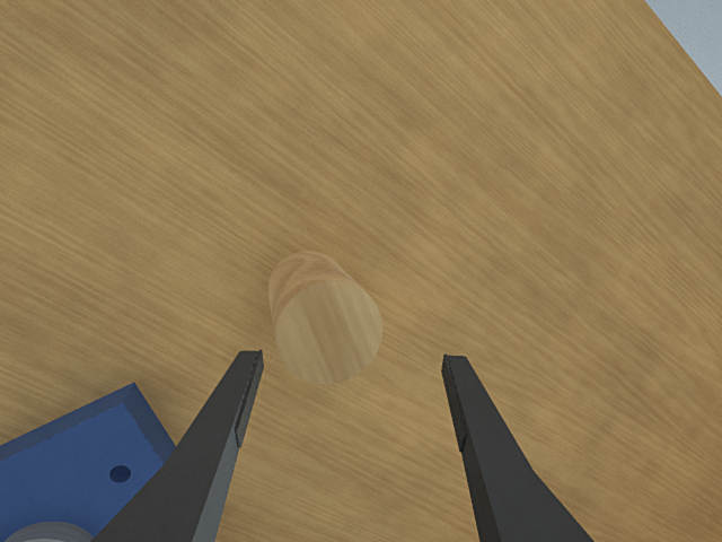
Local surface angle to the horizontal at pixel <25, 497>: 0 deg
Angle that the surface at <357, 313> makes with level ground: 0 deg
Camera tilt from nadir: 19 deg
